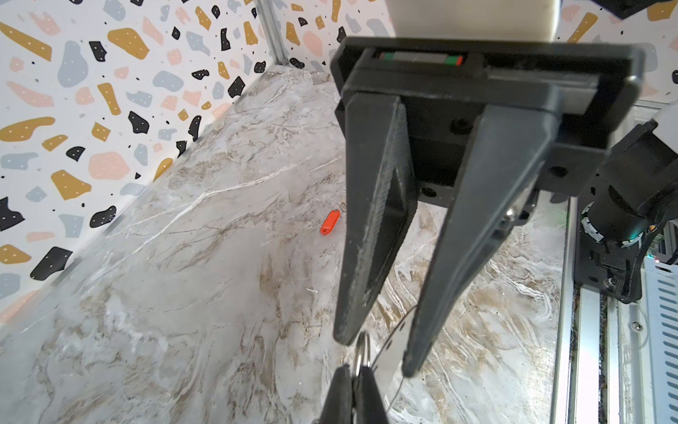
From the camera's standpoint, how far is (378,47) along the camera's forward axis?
0.357 feet

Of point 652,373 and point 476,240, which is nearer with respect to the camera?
point 476,240

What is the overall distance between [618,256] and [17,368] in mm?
835

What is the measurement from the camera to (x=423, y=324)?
0.271 feet

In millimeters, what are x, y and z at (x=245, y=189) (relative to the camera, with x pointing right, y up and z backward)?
(-171, 37, -549)

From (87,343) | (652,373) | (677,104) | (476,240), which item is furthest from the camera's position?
(87,343)

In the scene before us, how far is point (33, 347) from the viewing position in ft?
1.43

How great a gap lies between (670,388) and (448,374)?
0.23 m

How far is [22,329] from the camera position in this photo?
458 mm

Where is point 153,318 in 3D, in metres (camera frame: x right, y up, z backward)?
(-0.267, -0.145, -0.430)

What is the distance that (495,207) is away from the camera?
79 millimetres

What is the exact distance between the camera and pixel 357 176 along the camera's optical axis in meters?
0.10

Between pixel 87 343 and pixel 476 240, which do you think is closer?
pixel 476 240

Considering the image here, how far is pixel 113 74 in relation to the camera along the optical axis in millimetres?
532

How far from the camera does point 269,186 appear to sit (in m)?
0.54

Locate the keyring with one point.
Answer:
[362,349]

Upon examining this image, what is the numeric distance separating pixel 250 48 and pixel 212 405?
736 millimetres

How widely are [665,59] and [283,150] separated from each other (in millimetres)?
694
